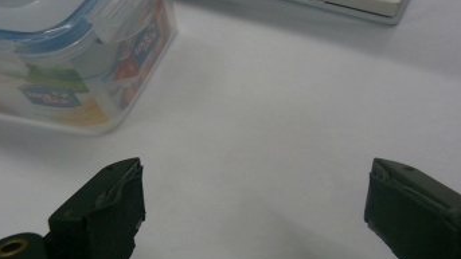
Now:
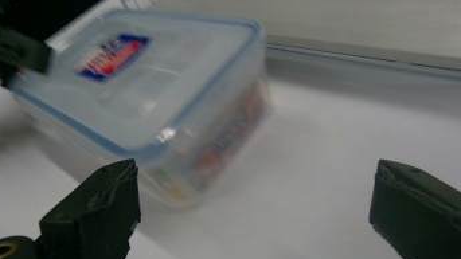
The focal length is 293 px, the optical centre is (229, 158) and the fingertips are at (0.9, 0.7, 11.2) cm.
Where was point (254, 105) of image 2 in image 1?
[162, 18]
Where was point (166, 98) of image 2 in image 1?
out of view
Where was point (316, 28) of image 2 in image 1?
out of view
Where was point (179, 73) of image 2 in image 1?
out of view
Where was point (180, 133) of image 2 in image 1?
[100, 13]
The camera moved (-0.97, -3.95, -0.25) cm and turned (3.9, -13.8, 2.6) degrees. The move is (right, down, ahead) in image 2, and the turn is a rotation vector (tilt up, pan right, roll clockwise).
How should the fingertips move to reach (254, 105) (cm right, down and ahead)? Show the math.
Match in image 1: (162, 18)
Lens distortion: small
With the camera's turn undone = (162, 18) rotated by (-3.9, 13.8, -2.6) degrees = (229, 47)
Shift in y = 47 - 105 = -58 px
Pixels from centre = 47 - 158 = -111 px
Depth = (focal length * move down - pixels from centre * move ahead) / shift = (293 * (-3.95) - (-111) * (-0.25)) / (-58) = (-1157.35 - 27.75) / (-58) = -1185.1 / (-58) = 20.4 cm
Right of the camera = (x - centre x) * depth / focal length = (254 - 229) * 20.4 / 293 = 1.7 cm
Down from the camera = (y - centre y) * depth / focal length = (105 - 158) * 20.4 / 293 = -3.7 cm
From the fingertips = (right, down, depth) - fingertips = (1.7, -3.7, 20.4) - (0.9, 0.7, 11.2) = (0.8, -4.4, 9.2) cm
Would the fingertips close on that exact spot? no
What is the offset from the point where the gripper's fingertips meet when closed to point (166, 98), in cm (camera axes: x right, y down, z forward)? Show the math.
Match in image 1: out of view, so can't triangulate
Depth by eye: about 16.6 cm
Right of the camera = (x - centre x) * depth / focal length = (166 - 229) * 16.6 / 293 = -3.6 cm
Down from the camera = (y - centre y) * depth / focal length = (98 - 158) * 16.6 / 293 = -3.4 cm
From the fingertips = (right, down, depth) - fingertips = (-3.6, -3.4, 16.6) - (0.9, 0.7, 11.2) = (-4.5, -4.1, 5.4) cm
Would the fingertips close on that exact spot? no
